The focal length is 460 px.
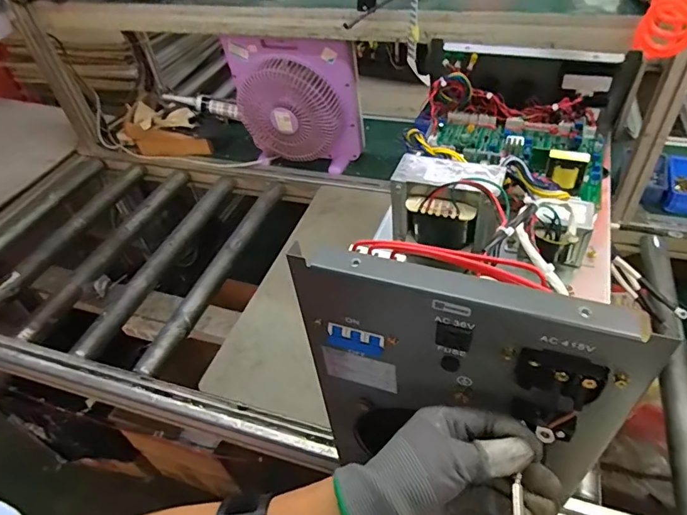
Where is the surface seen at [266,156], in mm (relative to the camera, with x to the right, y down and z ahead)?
(-211, -280, 1294)

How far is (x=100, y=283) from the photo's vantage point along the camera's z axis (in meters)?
1.332

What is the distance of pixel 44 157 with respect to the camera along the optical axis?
1435 mm

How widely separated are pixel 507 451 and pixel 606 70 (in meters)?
0.540

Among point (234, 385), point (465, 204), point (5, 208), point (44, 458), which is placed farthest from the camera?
point (44, 458)

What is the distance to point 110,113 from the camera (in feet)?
5.492

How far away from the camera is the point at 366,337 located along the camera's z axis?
40.6 cm

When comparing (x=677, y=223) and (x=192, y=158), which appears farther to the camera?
(x=192, y=158)

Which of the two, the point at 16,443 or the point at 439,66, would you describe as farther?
the point at 16,443

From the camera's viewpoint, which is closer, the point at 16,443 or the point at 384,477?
the point at 384,477

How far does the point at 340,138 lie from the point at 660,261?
781 millimetres

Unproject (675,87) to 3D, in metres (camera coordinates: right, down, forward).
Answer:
(0.582, -0.298, 0.792)

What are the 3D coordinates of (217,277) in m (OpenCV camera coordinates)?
(-0.280, 0.044, 1.042)

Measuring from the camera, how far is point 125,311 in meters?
0.998

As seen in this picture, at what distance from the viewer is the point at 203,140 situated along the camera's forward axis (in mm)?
1317

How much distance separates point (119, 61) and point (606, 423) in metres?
1.911

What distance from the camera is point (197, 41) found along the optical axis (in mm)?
1888

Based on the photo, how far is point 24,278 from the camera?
1.097 m

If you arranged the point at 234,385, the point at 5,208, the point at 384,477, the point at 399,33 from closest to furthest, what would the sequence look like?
the point at 384,477 < the point at 234,385 < the point at 399,33 < the point at 5,208

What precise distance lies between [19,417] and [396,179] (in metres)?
1.264

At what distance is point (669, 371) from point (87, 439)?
1.372 m

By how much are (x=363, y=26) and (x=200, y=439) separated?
98.3cm

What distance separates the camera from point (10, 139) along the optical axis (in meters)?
1.492
